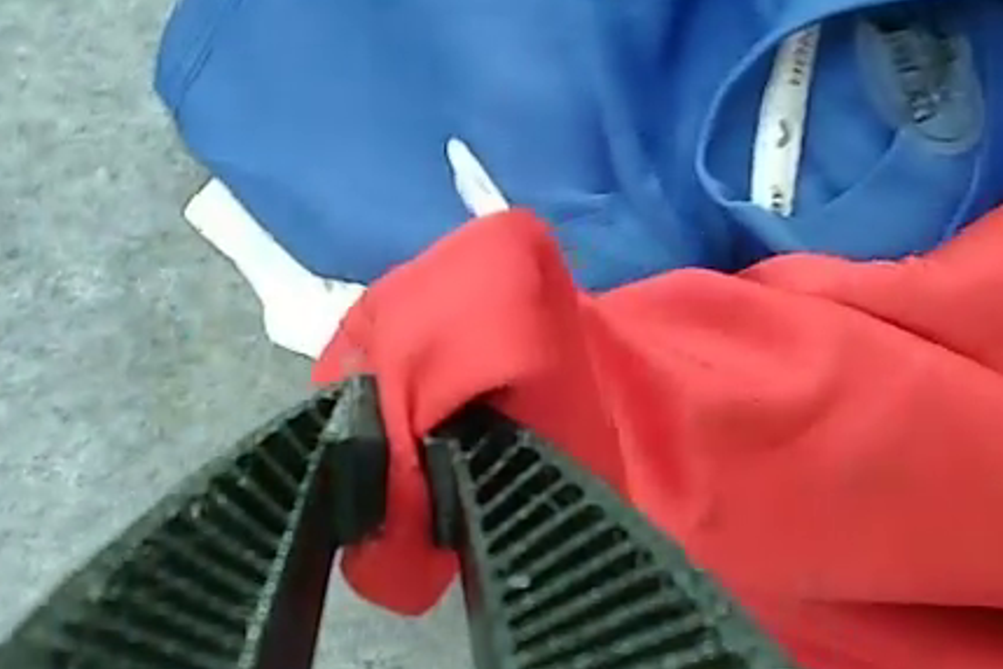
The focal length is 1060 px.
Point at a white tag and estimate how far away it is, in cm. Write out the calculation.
Location: (784, 101)
Edge pixels: (768, 210), (795, 34)
Apparent size = √((795 − 768)² + (210 − 34)²) = 178 px
Actual size ≈ 3.5 cm
Depth = focal length × actual size ÷ apparent size = 1060 × 3.5 ÷ 178 = 20.8 cm
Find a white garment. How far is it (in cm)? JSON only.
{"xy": [307, 302], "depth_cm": 22.8}
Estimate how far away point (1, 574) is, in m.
0.244
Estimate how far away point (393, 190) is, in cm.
20.3
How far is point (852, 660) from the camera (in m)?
0.180
